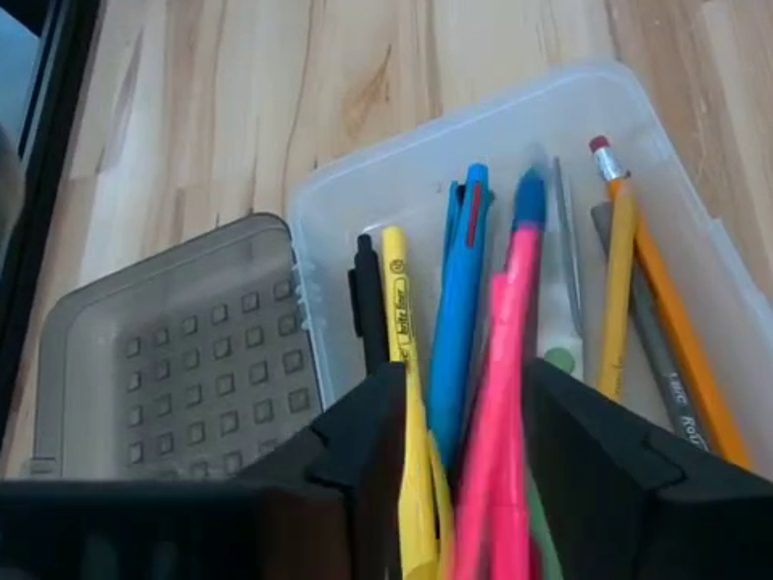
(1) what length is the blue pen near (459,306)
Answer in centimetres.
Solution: 11.0 cm.
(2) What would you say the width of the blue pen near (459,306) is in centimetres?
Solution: Around 1.4 cm, I'd say.
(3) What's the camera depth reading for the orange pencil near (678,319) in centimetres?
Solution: Roughly 16.2 cm from the viewpoint.
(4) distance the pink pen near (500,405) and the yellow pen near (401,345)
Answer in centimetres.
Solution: approx 4.0 cm
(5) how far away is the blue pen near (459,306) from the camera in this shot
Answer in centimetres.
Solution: It's 18.3 cm away.
